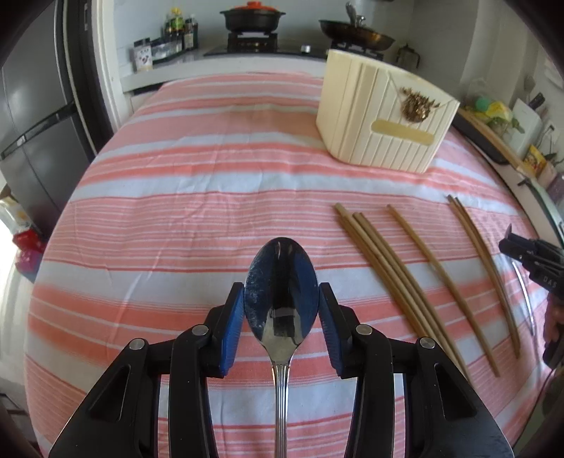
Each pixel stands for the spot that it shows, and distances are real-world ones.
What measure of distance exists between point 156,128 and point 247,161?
180mm

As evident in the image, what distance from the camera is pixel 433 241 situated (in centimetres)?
18.4

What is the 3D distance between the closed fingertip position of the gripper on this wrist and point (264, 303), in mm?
35

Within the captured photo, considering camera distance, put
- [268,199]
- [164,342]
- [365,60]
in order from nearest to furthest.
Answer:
[164,342], [268,199], [365,60]

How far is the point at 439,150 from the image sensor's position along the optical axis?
0.309m

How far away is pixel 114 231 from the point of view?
0.519 ft

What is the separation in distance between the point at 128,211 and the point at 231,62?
50.9 centimetres

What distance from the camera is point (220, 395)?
10.0 centimetres

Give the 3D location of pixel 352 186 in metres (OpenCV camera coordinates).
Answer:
(0.076, -0.049, 0.217)

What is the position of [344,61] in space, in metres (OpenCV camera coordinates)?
(0.069, -0.187, 0.174)

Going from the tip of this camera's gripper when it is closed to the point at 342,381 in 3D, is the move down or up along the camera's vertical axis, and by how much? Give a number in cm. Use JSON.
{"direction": "down", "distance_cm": 5.9}

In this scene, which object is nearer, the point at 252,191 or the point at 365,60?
the point at 252,191

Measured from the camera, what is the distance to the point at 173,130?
26.0 cm

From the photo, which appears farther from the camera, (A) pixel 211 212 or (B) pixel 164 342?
(A) pixel 211 212

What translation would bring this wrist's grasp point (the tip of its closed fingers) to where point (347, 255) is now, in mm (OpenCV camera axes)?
(54, -17, 37)

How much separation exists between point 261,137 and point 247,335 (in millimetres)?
224

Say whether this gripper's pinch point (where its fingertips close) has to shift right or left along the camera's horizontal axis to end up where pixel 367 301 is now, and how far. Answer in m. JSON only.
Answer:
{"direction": "right", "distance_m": 0.064}

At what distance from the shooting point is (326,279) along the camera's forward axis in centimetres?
15.3

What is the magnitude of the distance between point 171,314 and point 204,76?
0.587 m

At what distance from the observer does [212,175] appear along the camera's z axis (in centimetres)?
20.7

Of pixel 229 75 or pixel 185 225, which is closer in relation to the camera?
pixel 185 225

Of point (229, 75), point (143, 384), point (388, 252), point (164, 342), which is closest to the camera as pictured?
point (143, 384)

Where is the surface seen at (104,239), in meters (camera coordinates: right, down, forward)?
(-0.161, 0.006, 0.152)

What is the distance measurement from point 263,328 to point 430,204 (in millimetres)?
240

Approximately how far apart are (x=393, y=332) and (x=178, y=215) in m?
0.198

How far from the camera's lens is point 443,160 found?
0.953 ft

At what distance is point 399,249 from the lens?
0.571 feet
